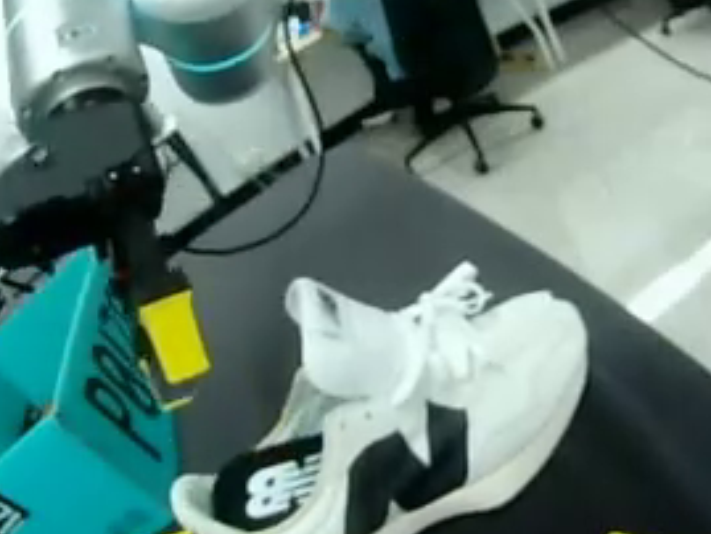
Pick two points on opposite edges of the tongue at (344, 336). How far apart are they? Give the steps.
Real span ≈ 5.4 cm
Edge pixels: (344, 297), (344, 397)
Span in the image = 397 − 297 = 100 px
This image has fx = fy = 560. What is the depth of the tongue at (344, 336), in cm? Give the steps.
Depth = focal length × real span / span in the image = 560 × 5.4 / 100 = 30.2 cm
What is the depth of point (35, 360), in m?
0.708
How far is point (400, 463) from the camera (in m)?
0.313
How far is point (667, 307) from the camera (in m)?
1.360
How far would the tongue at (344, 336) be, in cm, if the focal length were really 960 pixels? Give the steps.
Depth = focal length × real span / span in the image = 960 × 5.4 / 100 = 51.8 cm
